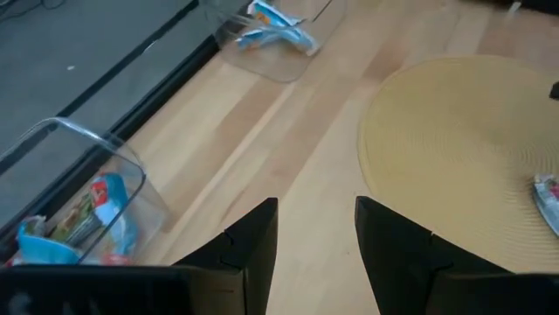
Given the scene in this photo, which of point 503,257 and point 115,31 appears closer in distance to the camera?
point 503,257

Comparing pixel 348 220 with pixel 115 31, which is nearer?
pixel 348 220

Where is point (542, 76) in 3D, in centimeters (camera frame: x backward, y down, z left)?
(-44.3, -13.3, -41.3)

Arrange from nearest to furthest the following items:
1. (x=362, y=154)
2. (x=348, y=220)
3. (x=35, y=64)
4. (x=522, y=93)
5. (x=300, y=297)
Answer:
(x=300, y=297)
(x=348, y=220)
(x=362, y=154)
(x=522, y=93)
(x=35, y=64)

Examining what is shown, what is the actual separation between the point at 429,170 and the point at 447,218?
0.213 feet

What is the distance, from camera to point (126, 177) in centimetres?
36.8

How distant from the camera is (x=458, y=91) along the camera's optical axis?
0.432 meters

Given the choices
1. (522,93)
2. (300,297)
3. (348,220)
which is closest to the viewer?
(300,297)

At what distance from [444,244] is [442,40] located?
0.550m

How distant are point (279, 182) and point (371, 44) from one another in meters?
0.320

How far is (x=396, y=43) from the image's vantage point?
50.1 centimetres

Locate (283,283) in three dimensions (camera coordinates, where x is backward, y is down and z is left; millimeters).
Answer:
(-300, 131, -1)

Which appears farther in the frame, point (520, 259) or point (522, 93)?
point (522, 93)

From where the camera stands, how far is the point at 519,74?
1.467ft

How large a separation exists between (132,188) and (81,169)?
68mm

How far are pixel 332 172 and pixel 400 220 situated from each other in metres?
0.286

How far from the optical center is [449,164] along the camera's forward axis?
36.5 cm

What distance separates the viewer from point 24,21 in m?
2.243

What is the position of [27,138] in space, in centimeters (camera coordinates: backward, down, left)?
(-30.2, -2.4, 27.5)

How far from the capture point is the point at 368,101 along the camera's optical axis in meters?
0.429

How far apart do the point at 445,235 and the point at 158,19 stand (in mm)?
2521

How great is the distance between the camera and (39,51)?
6.736ft

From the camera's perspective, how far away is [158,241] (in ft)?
1.070
